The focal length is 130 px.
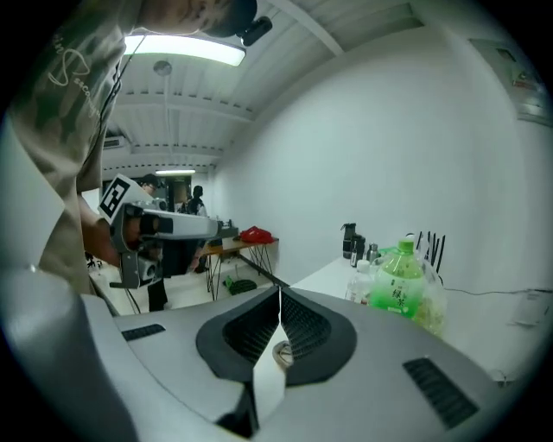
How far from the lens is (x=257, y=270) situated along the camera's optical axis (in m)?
2.239

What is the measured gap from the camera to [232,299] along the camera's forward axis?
7.8 centimetres

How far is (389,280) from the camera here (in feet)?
0.633

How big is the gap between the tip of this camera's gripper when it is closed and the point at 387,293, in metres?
0.251

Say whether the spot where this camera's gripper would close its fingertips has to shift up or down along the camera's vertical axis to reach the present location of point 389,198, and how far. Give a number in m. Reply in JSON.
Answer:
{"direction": "up", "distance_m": 0.210}

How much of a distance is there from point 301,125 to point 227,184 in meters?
2.300

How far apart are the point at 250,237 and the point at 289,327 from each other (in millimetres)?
1555

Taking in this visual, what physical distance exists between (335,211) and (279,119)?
1434 mm

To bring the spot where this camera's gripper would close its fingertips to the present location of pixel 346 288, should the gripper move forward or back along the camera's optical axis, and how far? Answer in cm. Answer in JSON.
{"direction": "forward", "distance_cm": 41.1}

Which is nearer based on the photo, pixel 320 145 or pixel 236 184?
pixel 320 145

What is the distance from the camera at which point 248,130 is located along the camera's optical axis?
216.1 centimetres

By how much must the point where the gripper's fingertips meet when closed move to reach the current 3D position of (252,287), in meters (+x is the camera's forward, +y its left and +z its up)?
(1.323, 0.296, -0.714)

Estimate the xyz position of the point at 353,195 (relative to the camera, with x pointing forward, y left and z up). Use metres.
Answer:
(0.930, -0.591, 0.208)

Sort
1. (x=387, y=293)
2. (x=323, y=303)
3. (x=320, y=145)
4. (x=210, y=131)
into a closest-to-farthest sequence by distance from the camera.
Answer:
(x=323, y=303)
(x=387, y=293)
(x=320, y=145)
(x=210, y=131)

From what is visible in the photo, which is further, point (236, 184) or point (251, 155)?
point (236, 184)

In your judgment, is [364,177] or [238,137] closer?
[364,177]

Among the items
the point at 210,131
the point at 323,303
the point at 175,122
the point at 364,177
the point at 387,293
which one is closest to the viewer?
the point at 323,303

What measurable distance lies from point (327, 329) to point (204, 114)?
9.967 ft

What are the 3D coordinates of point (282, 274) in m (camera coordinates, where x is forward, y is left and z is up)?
(1.709, -0.062, -0.725)

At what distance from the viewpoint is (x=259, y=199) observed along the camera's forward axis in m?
1.983

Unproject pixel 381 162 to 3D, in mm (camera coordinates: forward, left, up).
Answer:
(732, -725, 418)

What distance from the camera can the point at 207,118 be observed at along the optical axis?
76.59 inches

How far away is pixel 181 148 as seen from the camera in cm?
265.4

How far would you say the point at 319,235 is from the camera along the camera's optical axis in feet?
4.055

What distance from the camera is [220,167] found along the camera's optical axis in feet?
11.113

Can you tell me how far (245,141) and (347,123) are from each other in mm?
1966

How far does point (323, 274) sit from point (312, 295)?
2.186 feet
